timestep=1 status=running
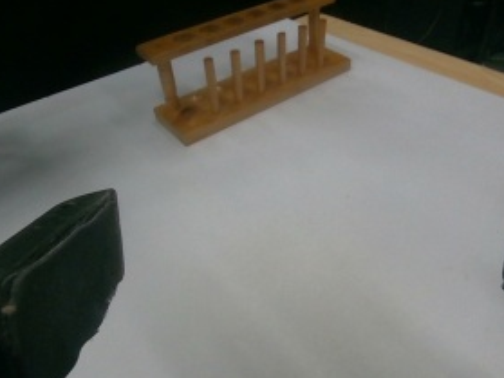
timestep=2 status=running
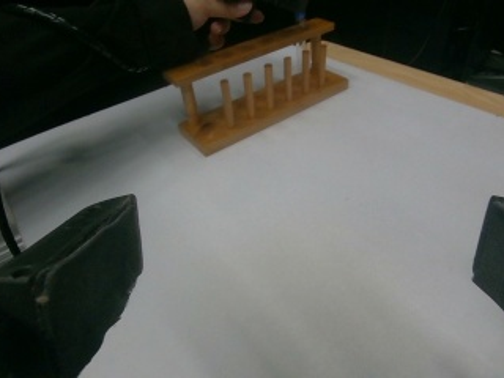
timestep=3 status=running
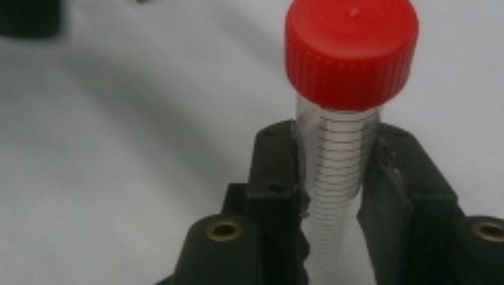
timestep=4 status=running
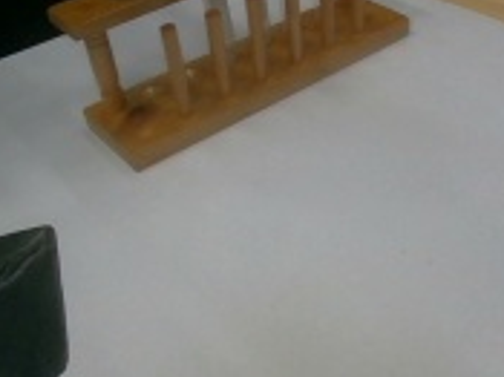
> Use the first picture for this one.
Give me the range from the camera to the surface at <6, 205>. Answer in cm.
35.5 cm
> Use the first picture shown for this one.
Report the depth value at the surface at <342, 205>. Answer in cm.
32.1 cm
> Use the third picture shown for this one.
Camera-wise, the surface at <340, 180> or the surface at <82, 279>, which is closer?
The surface at <340, 180>
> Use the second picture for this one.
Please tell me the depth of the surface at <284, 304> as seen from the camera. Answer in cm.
25.2 cm
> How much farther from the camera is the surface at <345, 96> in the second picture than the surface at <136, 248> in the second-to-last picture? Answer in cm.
25.0 cm
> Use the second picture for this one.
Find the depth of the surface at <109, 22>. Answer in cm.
32.7 cm
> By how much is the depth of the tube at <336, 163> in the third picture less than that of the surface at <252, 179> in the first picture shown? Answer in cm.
27.0 cm
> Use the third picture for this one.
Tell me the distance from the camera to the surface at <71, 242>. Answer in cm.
22.6 cm
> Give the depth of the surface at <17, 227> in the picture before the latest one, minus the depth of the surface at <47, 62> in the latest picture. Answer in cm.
-27.7 cm
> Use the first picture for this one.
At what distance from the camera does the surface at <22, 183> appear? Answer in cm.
37.4 cm
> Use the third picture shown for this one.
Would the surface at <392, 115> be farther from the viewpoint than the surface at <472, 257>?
Yes
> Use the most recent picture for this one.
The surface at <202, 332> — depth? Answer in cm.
28.8 cm
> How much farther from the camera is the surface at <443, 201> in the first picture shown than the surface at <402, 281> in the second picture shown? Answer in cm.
5.9 cm
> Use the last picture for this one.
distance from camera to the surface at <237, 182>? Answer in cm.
36.7 cm
